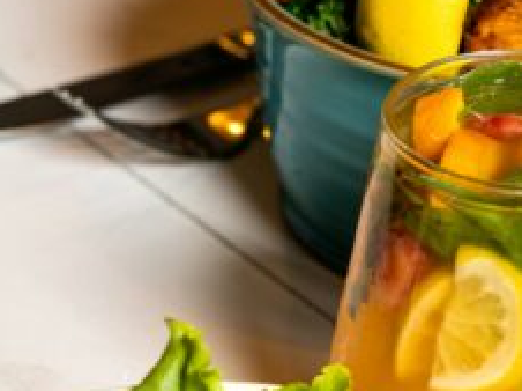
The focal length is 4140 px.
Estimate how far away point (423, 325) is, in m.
0.952
